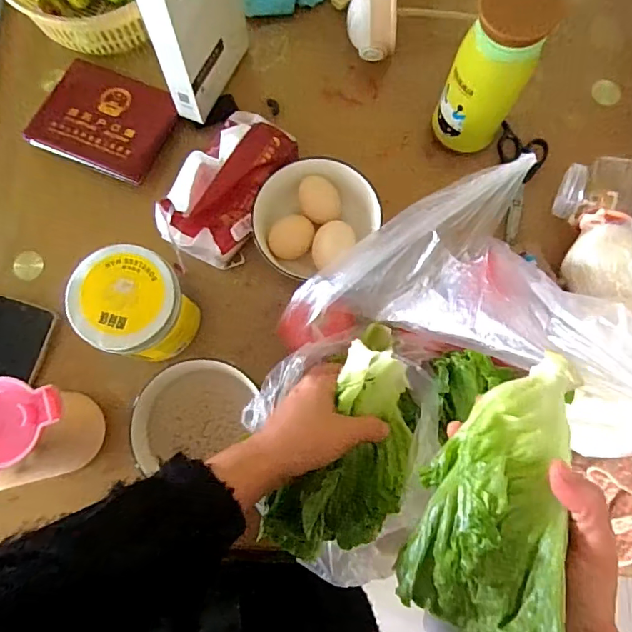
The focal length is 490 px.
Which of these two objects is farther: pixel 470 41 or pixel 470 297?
pixel 470 41

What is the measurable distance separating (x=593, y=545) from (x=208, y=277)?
1.368 ft

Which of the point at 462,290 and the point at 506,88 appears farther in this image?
the point at 506,88

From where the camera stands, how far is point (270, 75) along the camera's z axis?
23.38 inches

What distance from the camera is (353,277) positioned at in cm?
43.1

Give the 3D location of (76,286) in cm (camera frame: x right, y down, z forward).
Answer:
(-20.9, -2.6, 43.0)

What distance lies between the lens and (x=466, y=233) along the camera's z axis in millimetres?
398

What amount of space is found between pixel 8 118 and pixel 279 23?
33.4cm

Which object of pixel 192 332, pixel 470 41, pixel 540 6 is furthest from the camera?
pixel 192 332

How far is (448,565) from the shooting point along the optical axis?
279 millimetres

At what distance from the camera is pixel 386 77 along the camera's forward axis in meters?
0.587

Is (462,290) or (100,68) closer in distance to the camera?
(462,290)

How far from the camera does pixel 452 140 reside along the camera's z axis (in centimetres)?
53.5

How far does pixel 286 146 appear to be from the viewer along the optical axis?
502mm

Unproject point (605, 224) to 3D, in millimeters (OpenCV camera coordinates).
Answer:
(280, -88, 477)

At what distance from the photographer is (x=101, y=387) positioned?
0.510 m

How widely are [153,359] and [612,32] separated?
66.0 cm

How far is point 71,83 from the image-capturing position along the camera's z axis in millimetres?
573

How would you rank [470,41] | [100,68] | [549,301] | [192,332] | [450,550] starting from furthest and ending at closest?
[100,68] → [192,332] → [470,41] → [549,301] → [450,550]

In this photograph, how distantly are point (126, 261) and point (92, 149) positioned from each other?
0.194m

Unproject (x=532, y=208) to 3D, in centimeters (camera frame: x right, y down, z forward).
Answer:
(24.1, -12.0, 54.9)

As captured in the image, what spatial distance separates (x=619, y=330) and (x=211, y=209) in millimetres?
363

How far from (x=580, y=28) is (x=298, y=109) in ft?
1.180
